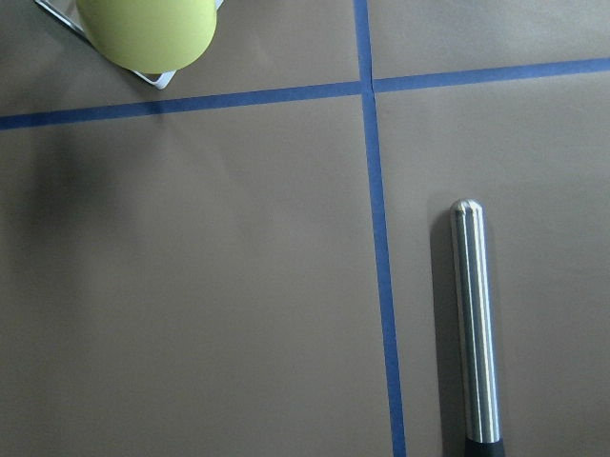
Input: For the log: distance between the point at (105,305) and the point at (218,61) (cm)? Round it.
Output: approximately 20 cm
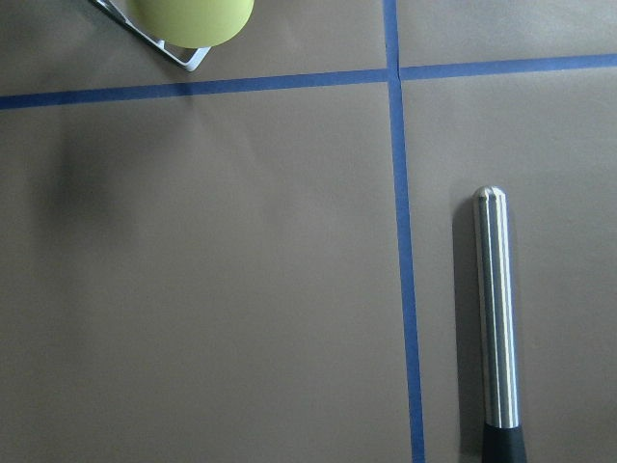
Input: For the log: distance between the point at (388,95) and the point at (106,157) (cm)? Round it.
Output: approximately 22 cm
